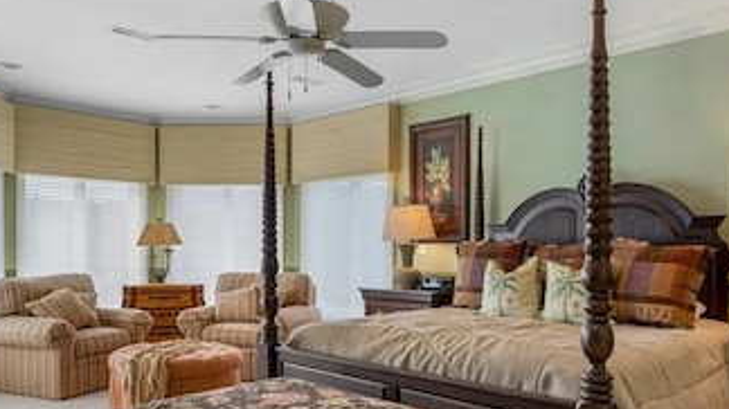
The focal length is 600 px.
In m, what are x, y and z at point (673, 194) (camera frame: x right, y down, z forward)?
(2.12, -0.05, 4.14)

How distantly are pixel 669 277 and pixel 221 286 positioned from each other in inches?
166

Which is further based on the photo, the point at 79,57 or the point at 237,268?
the point at 237,268

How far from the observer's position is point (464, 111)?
5.42m

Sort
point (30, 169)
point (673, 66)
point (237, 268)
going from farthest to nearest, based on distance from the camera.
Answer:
point (237, 268) > point (30, 169) > point (673, 66)

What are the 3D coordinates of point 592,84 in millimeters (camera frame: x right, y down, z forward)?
(874, -450, 2361)

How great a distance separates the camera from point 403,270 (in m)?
5.14

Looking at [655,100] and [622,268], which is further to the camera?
[655,100]

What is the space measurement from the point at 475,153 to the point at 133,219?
4025 mm

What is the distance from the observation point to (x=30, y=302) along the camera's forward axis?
16.8 feet

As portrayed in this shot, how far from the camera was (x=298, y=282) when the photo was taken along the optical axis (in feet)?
19.4

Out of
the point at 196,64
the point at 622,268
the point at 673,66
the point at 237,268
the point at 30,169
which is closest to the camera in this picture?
the point at 622,268

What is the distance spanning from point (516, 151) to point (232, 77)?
2558mm

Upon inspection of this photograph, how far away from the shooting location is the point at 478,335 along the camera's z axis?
2822mm

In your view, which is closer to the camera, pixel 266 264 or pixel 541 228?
pixel 266 264

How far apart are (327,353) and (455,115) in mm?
2966

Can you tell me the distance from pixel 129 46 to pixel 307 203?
8.80 feet

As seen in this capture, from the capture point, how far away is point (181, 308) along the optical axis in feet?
20.5

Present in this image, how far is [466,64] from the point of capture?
5.13 meters

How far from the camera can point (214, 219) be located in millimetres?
7105

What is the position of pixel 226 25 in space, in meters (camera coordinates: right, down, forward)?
(-0.94, -1.19, 4.22)

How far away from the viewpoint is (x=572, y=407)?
2.18 m

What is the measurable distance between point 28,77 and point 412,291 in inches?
153
